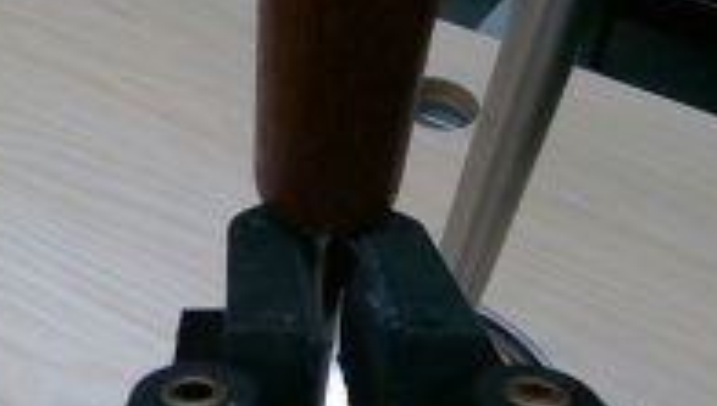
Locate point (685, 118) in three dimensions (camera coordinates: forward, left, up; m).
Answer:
(0.502, -0.192, 0.050)

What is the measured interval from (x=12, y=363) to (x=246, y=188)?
0.15m

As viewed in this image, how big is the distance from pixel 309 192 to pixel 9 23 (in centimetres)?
46.3

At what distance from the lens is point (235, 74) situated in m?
0.48

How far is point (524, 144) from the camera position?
21.0cm

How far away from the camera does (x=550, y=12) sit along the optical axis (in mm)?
183

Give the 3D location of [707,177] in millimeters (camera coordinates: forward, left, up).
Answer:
(467, -190, 14)

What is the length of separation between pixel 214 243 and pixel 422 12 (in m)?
0.31

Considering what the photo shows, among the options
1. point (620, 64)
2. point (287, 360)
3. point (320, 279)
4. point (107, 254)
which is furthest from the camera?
point (620, 64)

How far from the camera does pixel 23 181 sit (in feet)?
1.30

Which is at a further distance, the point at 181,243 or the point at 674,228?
the point at 674,228

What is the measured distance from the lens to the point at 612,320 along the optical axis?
1.274 feet

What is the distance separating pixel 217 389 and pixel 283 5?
4.0 cm

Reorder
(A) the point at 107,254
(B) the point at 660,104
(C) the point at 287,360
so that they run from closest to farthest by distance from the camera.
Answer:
(C) the point at 287,360 < (A) the point at 107,254 < (B) the point at 660,104

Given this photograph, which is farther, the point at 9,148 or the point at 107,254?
the point at 9,148

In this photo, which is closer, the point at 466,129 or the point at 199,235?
the point at 199,235

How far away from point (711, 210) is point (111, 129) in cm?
32.7

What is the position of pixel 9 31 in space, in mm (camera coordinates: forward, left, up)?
(482, 222, 110)

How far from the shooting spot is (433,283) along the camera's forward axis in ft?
0.29

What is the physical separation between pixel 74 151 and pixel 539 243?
248mm

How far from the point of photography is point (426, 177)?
0.44 meters

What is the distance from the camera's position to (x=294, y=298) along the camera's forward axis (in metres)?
0.09

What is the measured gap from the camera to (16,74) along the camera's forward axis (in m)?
0.45
